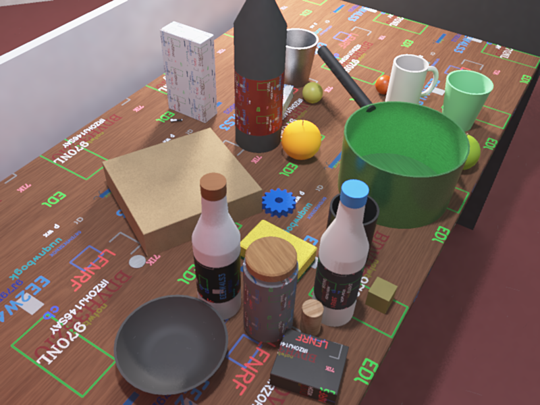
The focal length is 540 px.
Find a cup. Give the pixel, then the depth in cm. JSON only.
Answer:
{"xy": [299, 57], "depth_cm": 111.1}

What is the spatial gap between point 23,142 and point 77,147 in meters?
0.097

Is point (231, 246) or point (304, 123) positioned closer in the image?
point (231, 246)

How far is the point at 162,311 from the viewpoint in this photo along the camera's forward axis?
73.0cm

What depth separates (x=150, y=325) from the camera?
28.46 inches

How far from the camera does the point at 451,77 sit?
106.1 centimetres

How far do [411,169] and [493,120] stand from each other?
0.262m

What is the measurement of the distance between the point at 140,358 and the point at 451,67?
96.4 cm

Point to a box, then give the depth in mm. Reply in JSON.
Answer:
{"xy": [309, 366], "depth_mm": 671}

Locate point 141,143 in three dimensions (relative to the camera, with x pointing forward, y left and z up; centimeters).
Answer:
(102.1, 24.2, 11.1)

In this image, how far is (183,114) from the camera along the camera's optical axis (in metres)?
1.092

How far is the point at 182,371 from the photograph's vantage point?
27.04 inches

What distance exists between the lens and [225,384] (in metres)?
0.681

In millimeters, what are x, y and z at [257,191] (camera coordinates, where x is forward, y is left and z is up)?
(861, 20, 18)

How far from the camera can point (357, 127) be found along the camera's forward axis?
3.105 feet

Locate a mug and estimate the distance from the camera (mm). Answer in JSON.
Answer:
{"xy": [410, 80], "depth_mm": 1051}

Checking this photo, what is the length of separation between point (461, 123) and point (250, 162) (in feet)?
1.388

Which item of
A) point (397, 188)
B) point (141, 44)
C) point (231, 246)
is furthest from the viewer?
point (141, 44)

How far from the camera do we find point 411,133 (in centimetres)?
97.7
